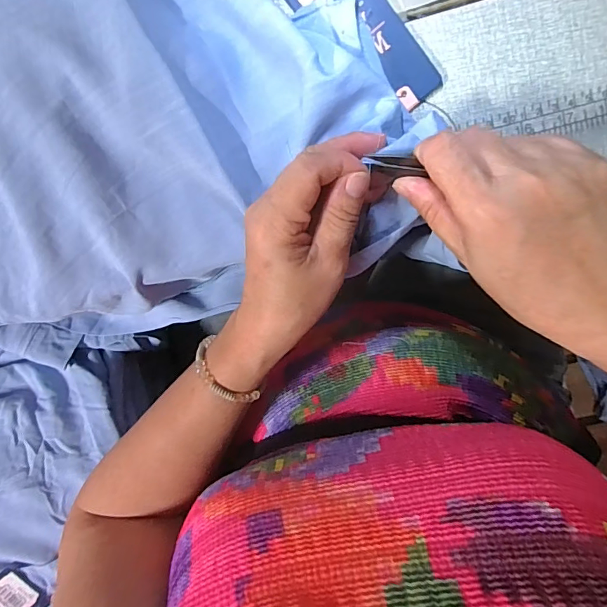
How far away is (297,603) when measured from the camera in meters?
0.206

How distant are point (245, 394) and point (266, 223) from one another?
11.9cm

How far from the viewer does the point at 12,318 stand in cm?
30.3

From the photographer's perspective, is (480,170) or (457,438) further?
(457,438)

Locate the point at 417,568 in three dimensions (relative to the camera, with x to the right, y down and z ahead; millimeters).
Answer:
(51, 119, 209)

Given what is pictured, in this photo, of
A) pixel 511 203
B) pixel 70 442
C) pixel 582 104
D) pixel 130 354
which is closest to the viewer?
pixel 511 203

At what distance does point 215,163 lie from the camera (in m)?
0.257

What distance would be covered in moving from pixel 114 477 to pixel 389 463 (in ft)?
0.623

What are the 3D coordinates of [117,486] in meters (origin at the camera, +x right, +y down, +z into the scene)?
(-0.128, 0.125, 0.307)

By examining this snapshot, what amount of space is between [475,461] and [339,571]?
0.088 metres

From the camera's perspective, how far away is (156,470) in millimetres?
303

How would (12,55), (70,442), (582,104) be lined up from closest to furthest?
(12,55), (582,104), (70,442)

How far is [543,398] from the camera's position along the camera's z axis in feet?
1.163

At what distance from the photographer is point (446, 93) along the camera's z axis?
272 millimetres

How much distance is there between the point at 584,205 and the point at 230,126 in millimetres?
190

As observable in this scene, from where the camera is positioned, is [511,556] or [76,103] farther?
[76,103]

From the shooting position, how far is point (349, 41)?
0.246 meters

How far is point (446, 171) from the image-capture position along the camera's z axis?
0.204m

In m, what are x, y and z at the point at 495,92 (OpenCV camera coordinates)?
(0.117, -0.130, 0.272)

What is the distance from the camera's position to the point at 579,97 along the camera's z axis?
272 millimetres

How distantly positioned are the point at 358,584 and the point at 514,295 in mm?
152

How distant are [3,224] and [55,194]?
0.166ft
